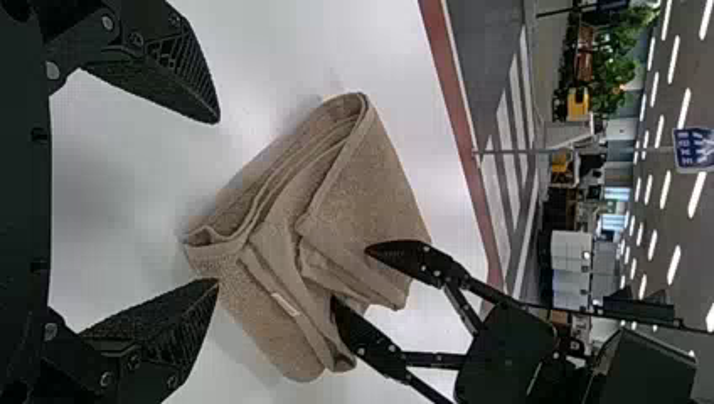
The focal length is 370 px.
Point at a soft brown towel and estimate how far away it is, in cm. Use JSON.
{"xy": [319, 202], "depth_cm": 30.1}
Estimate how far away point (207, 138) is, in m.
0.26
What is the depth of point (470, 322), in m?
0.31
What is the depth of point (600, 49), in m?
9.05
